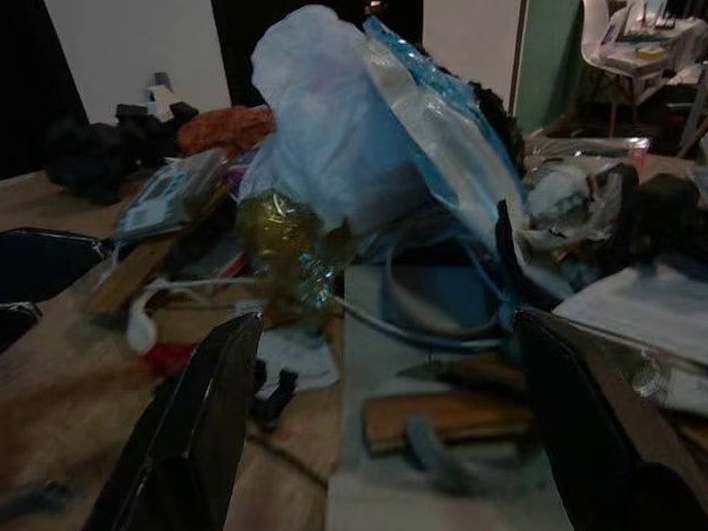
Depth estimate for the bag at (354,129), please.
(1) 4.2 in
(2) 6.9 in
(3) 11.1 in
3
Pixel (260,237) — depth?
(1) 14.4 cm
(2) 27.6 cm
2
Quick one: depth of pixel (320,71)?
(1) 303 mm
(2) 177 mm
1
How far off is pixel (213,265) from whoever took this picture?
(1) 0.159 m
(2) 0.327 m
2
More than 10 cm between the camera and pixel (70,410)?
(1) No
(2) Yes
2
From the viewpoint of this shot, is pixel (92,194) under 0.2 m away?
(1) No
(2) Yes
1
